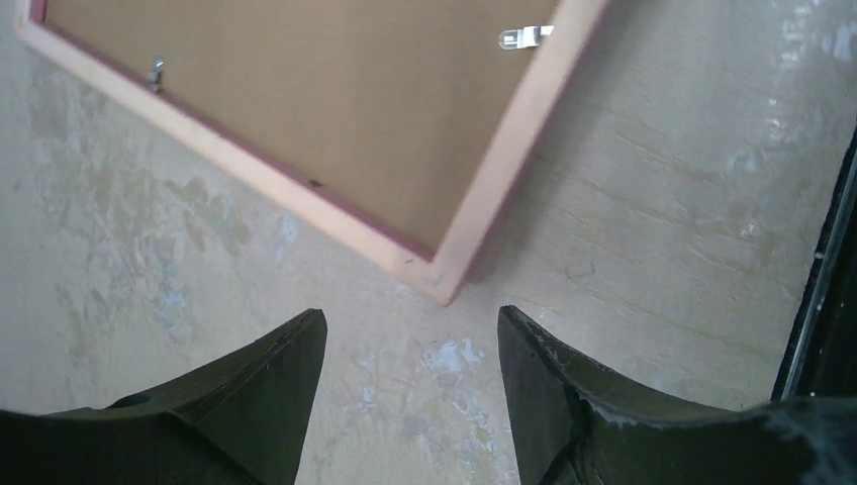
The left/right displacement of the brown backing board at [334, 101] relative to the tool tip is 4.4 centimetres to the left.
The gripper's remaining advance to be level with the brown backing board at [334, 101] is 12.4 centimetres.
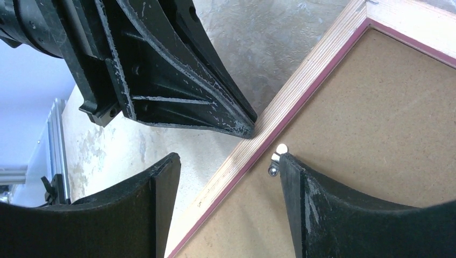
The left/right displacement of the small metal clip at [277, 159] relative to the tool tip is 3.2 centimetres to the right.
